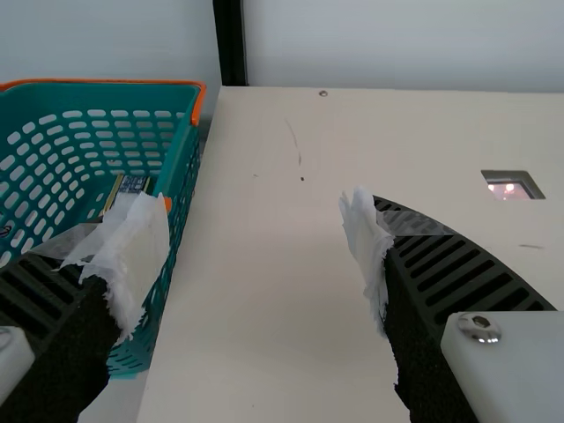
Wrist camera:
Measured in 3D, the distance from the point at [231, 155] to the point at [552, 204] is 389 mm.
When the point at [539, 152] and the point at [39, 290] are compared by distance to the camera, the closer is the point at [39, 290].
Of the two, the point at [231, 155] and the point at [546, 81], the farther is the point at [546, 81].
